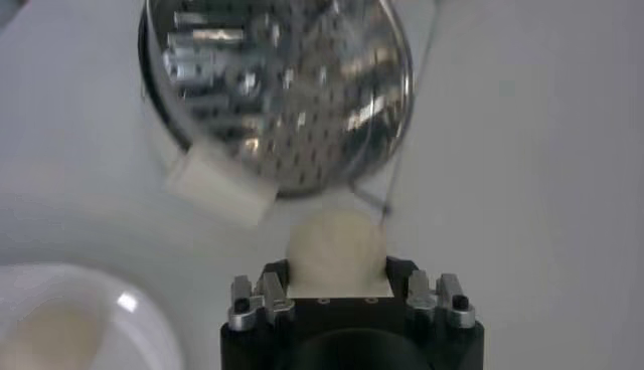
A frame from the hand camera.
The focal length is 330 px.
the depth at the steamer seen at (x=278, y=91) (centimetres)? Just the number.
38
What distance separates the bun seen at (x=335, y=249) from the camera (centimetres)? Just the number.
23
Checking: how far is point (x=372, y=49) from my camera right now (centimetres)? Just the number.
42
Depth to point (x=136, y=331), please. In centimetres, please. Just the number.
39
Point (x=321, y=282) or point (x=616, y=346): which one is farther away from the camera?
point (x=616, y=346)
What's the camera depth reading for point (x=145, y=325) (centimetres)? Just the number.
40
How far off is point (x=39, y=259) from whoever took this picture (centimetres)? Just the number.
36
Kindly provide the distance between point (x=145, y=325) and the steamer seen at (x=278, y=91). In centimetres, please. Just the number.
32
